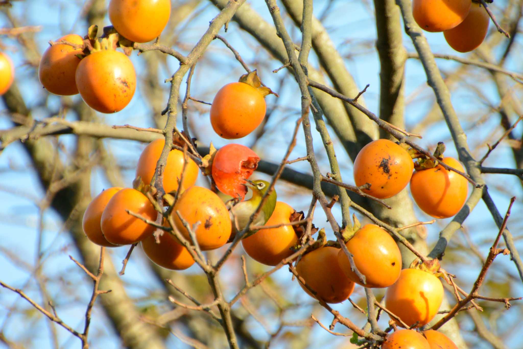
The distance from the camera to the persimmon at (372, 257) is 749 millimeters.
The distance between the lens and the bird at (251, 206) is 780 millimeters.
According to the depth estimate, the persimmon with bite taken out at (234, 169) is 790 millimeters from the camera.
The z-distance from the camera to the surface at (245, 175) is 804 millimeters.
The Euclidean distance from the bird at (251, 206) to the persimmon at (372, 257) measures 130 millimeters.
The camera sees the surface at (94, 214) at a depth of 764 millimeters.
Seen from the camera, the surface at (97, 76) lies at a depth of 783 millimeters.
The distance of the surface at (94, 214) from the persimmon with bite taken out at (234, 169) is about 146 millimeters.
